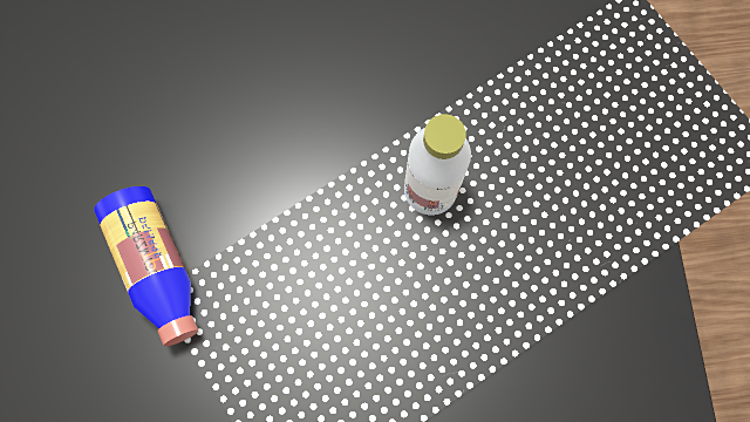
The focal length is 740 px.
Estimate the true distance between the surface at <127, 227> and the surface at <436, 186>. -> About 10.1 inches
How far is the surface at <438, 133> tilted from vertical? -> About 90°
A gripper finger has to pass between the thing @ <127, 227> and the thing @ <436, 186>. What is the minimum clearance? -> About 7.9 inches
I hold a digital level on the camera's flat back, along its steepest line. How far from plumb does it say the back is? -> About 75°
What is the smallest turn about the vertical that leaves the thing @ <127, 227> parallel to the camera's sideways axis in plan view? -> About 64°
